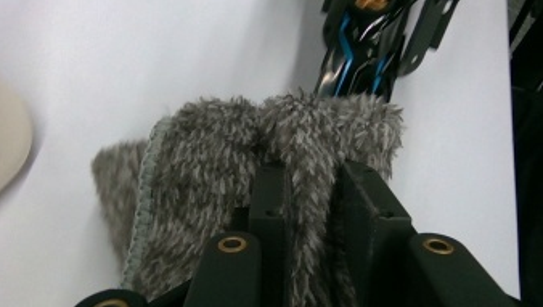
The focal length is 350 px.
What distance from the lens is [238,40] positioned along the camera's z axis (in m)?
0.221

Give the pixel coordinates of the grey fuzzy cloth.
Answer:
(280, 158)

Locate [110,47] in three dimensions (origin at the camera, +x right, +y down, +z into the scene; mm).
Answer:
(-98, -64, 216)

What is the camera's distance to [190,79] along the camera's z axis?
0.690ft

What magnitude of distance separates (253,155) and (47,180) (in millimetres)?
146

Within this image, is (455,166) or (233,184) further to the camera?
(455,166)

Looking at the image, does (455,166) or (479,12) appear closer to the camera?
(455,166)

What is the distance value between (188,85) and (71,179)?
81 mm

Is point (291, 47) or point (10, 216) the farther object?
point (291, 47)

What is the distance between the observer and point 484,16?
23.3 centimetres

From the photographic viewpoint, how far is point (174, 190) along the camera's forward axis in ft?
0.320

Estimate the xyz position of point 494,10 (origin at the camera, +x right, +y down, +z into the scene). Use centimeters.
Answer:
(15.3, -9.8, 23.6)

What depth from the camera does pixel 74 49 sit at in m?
0.215

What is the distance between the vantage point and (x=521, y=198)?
268mm

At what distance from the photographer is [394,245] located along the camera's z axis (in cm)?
6.9

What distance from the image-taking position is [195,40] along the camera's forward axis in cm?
22.0

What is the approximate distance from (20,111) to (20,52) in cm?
5.0

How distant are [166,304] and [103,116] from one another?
163 mm
